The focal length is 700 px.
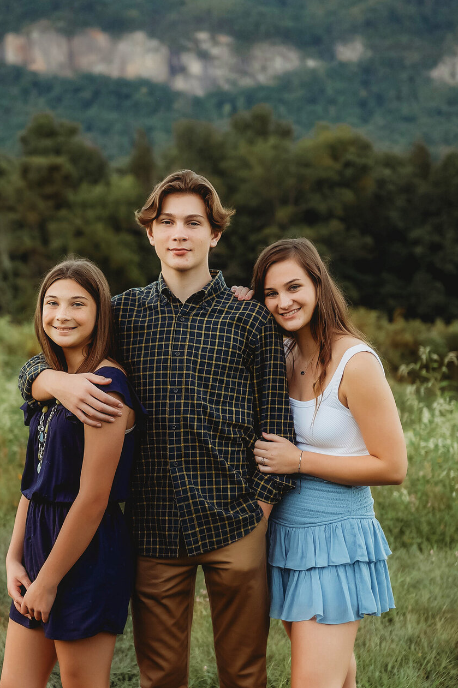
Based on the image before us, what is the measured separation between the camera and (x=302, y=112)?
53.2 m

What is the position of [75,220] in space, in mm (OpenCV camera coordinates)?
(-5783, -4630, 26399)

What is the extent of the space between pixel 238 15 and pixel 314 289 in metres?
88.4

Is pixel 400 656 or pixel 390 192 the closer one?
pixel 400 656

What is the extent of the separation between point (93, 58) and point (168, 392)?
85673 mm

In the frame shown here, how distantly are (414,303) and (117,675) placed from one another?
25.4 m

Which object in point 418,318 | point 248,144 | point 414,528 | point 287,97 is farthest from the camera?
point 287,97

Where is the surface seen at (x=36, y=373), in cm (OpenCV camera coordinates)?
(-60, 9, 217)

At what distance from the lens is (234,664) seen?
7.18 ft

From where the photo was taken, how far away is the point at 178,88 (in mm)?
61838

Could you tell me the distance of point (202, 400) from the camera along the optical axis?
220cm

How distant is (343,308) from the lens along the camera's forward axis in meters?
2.33

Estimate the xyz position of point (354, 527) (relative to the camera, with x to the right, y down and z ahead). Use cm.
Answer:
(39, 57, 217)

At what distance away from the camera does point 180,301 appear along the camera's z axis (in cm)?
235

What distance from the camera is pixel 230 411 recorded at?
2223 mm

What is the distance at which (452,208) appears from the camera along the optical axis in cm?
2842

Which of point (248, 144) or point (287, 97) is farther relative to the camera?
point (287, 97)

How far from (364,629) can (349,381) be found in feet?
6.24

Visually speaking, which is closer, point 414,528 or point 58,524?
point 58,524

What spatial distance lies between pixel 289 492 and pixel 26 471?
2.78ft

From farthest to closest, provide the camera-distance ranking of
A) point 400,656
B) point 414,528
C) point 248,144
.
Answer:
point 248,144 > point 414,528 > point 400,656

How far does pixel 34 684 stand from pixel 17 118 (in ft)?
177

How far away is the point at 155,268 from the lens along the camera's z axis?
25.1m
